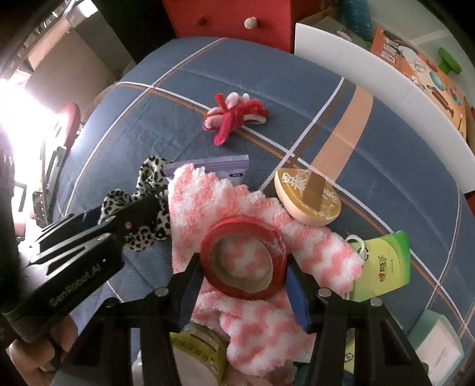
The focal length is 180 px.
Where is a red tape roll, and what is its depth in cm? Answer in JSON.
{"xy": [253, 227], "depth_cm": 10.4}
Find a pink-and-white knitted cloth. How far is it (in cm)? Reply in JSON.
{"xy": [263, 332], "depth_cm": 9.3}
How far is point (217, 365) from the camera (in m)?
0.088
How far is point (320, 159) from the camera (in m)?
0.145
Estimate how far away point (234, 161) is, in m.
0.128
